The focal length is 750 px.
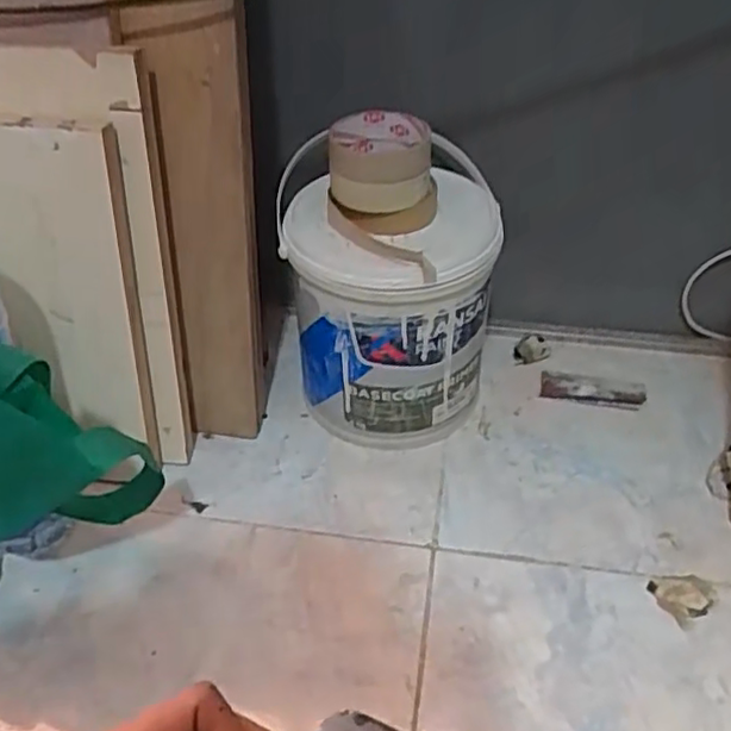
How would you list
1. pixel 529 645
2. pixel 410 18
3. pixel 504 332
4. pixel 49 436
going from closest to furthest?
1. pixel 49 436
2. pixel 529 645
3. pixel 410 18
4. pixel 504 332

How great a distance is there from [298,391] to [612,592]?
354 millimetres

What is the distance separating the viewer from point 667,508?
638mm

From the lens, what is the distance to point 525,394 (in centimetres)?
74.0

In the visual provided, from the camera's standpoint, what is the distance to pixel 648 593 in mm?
587

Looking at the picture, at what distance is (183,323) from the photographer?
642mm

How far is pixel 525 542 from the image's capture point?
2.017ft

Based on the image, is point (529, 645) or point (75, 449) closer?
point (75, 449)

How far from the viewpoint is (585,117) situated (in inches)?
25.95

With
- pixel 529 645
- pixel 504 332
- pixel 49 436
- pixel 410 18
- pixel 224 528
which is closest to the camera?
pixel 49 436

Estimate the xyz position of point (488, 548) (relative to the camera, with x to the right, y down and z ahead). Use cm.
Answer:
(10.1, 14.9, 61.4)

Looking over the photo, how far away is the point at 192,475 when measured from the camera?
0.679 meters

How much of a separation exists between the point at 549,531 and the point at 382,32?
479 mm

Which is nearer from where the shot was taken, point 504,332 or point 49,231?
point 49,231

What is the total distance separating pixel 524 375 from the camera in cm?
75.9

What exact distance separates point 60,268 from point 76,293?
2.3cm

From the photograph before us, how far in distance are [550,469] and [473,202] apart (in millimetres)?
244

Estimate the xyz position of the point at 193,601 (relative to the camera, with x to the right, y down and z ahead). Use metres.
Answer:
(-0.135, 0.185, 0.589)

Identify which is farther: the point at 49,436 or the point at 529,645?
the point at 529,645

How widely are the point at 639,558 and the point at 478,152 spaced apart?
1.222ft

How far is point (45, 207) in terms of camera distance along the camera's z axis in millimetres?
561

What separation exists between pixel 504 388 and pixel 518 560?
0.196 metres

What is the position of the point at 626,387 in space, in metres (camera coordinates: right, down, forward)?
(0.248, 0.021, 0.713)
